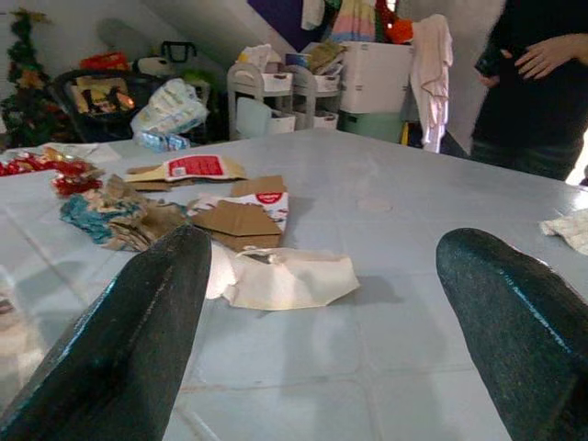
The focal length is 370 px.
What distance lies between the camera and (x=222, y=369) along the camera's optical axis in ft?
0.770

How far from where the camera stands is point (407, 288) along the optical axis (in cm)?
32.9

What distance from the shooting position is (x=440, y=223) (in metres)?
0.468

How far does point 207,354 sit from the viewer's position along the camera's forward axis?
0.245 m

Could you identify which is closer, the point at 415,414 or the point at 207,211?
the point at 415,414

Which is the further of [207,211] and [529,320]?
[207,211]

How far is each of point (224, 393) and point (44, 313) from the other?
0.151 meters

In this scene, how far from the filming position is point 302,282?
1.004 ft

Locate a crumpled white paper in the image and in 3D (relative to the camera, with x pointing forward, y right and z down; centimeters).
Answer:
(286, 277), at (30.7, -0.7, 4.9)

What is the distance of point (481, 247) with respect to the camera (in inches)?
3.41

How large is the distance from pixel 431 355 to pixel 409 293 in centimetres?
6.9

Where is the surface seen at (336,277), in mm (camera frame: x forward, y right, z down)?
(313, 35, 51)

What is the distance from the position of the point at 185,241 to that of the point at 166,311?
0.019 m

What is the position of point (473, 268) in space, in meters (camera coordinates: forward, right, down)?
(0.086, 0.041, 0.012)

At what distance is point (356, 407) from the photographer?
0.219m

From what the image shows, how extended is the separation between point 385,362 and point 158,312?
221 millimetres

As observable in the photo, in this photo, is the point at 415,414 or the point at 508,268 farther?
the point at 415,414

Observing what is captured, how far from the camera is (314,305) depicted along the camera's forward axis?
0.975ft
